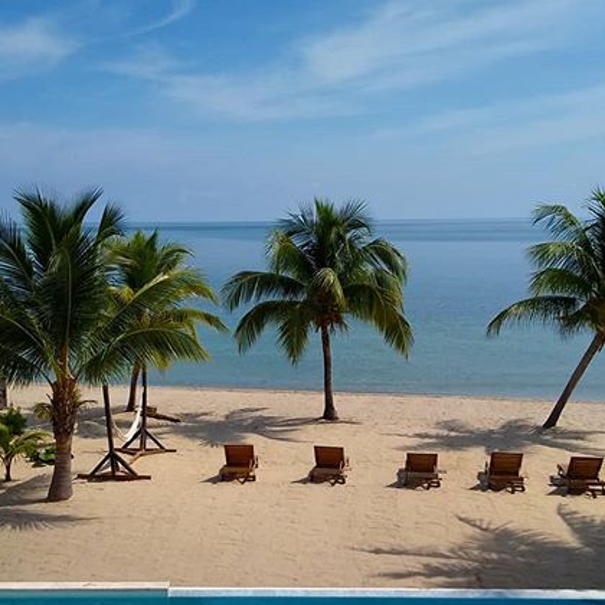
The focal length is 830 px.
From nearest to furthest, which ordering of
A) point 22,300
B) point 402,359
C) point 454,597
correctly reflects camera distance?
point 454,597
point 22,300
point 402,359

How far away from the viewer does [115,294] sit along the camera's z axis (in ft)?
43.5

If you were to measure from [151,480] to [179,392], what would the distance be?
38.0ft

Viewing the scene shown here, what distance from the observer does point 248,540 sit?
423 inches

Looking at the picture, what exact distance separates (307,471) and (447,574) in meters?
5.06

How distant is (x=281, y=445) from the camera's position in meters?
16.7

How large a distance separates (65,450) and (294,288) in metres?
8.22

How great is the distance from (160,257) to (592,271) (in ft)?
30.2

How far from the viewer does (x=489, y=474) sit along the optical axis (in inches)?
535

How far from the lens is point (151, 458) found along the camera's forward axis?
15.2 meters

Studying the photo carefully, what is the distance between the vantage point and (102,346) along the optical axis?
12372 mm

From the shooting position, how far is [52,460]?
46.7ft

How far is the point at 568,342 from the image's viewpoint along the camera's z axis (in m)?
42.4

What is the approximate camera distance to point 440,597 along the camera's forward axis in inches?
351

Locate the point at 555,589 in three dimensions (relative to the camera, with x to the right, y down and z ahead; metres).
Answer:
(2.79, 3.18, 9.24)

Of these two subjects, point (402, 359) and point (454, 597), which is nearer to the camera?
point (454, 597)

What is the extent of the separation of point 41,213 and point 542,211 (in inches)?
436

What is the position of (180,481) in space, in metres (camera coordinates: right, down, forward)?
(-2.02, 2.98, 13.61)

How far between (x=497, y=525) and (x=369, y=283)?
8442 mm

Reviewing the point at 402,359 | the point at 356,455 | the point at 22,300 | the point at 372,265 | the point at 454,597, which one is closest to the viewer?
the point at 454,597

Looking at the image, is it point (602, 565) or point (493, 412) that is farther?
point (493, 412)

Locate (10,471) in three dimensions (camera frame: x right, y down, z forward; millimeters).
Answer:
(-5039, 2924, 14043)

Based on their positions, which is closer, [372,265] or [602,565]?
[602,565]
